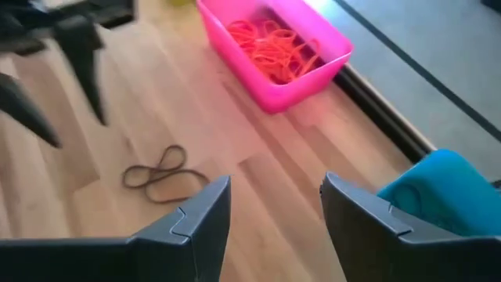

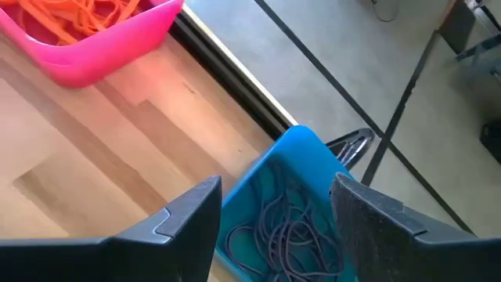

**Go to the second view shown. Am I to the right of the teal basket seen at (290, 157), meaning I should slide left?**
no

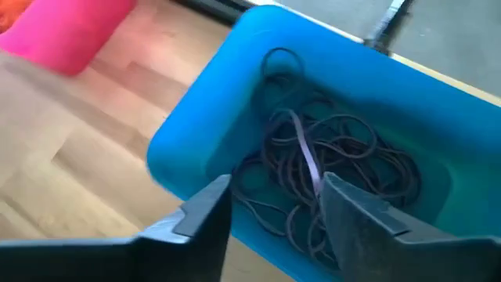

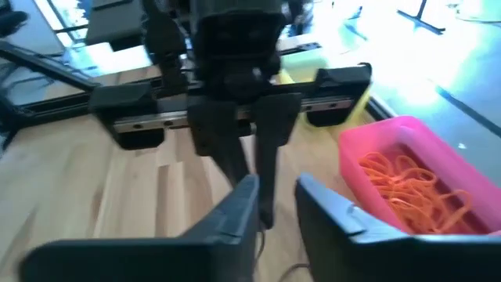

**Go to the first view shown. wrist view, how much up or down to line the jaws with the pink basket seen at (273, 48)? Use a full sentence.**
Looking through the wrist camera, the vertical separation between the gripper's forward line and the pink basket seen at (273, 48) is 5.3 cm up.

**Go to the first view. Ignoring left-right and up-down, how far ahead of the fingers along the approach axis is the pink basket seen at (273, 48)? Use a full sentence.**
For the fingertips to be even with the pink basket seen at (273, 48), the arm must advance 27.4 cm.

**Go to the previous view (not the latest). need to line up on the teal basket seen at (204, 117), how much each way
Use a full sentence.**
The end effector points straight at the teal basket seen at (204, 117) after shifting 4.5 cm to the left and 1.0 cm up.

